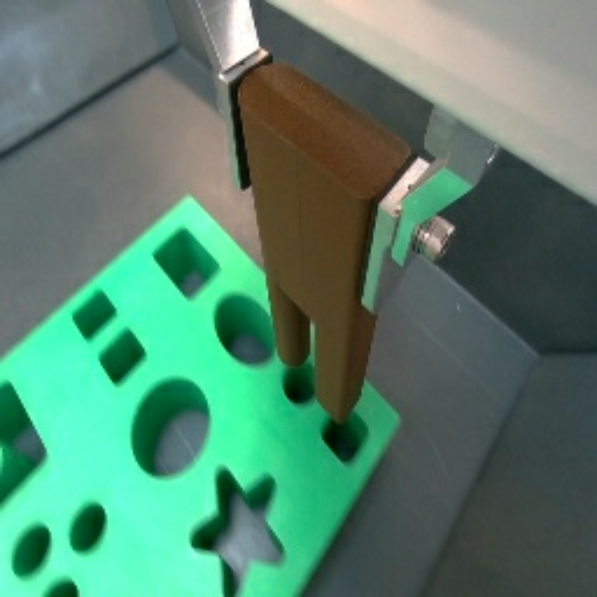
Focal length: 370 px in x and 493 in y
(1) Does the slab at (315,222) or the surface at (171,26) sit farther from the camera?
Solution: the surface at (171,26)
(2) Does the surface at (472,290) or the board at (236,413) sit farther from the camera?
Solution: the surface at (472,290)
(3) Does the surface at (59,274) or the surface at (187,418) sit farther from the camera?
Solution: the surface at (59,274)
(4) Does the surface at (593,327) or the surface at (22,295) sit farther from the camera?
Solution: the surface at (22,295)
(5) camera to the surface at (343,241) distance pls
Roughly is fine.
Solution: 5 inches
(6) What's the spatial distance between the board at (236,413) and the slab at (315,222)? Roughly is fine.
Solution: 6 inches
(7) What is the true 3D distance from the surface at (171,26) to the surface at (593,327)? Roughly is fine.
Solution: 22 inches
